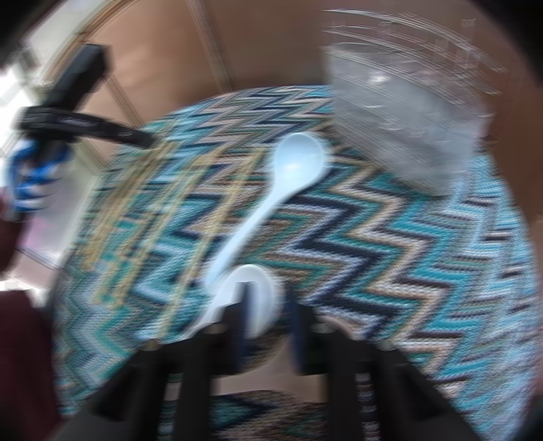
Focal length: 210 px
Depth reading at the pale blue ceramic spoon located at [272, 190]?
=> ~16.3 cm
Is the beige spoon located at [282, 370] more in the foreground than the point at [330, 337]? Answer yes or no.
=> no
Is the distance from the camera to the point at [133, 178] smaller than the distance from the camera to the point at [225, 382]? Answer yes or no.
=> no
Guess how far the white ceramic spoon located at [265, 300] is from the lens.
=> ~11.9 cm
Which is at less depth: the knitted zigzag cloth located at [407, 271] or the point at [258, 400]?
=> the point at [258, 400]
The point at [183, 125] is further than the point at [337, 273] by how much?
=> ~12.6 cm
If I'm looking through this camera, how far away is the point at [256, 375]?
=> ~10.3 cm
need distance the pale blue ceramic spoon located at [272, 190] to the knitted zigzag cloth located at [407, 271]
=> ~12.1 cm
